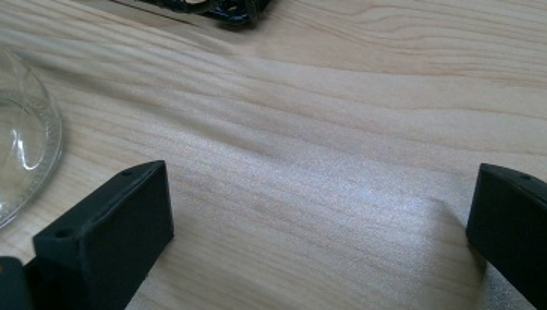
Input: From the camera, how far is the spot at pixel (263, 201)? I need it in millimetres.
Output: about 102 millimetres
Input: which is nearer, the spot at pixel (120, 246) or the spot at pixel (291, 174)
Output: the spot at pixel (120, 246)
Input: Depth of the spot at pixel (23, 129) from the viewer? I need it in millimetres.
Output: about 118 millimetres
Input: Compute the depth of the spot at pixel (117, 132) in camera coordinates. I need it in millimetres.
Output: about 116 millimetres
